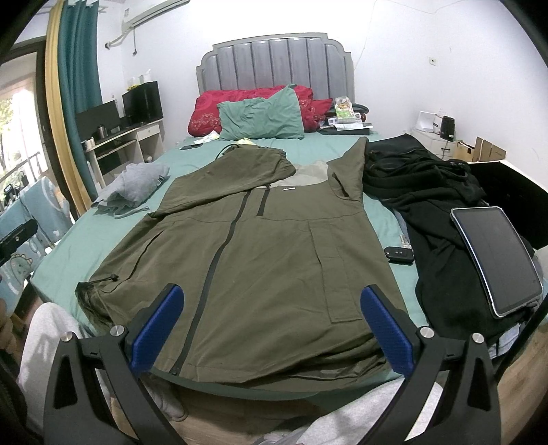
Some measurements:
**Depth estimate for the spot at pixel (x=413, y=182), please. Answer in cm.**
45.5

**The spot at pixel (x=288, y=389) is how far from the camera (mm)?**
217

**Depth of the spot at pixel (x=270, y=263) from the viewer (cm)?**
39.0

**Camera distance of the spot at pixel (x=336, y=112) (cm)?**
129.8

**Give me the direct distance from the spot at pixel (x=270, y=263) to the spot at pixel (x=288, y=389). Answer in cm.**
22.4

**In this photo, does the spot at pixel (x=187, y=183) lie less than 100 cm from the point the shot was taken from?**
Yep.

